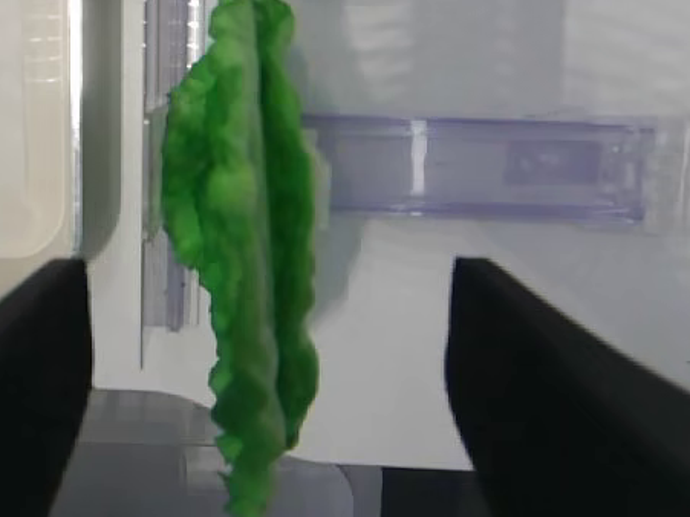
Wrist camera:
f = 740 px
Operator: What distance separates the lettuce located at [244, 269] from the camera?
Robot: ~13 centimetres
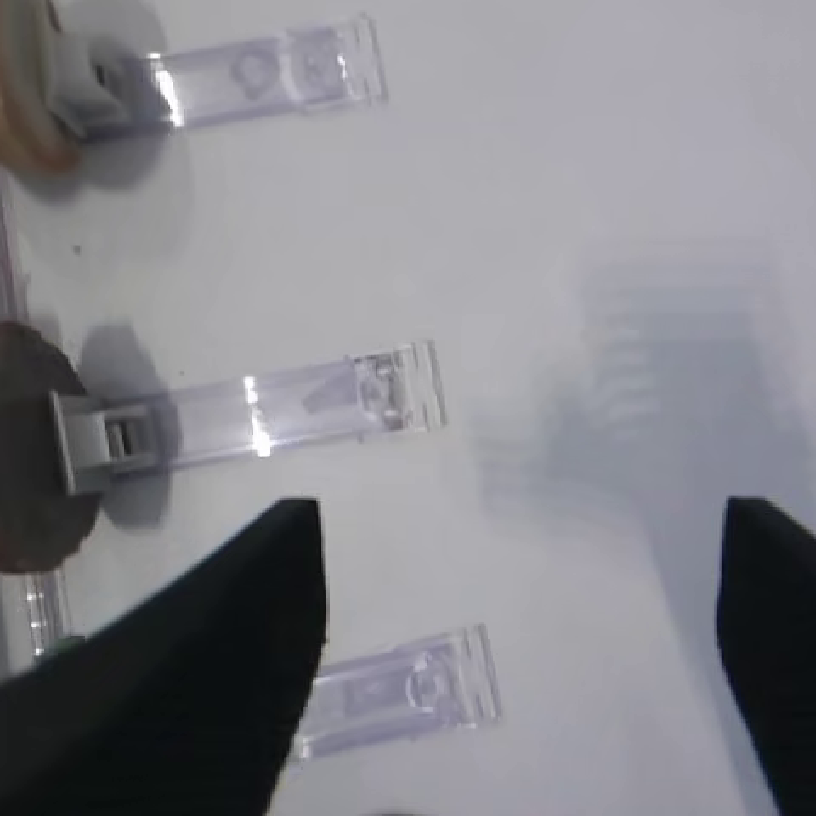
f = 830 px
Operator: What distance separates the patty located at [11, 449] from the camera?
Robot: ~28 centimetres
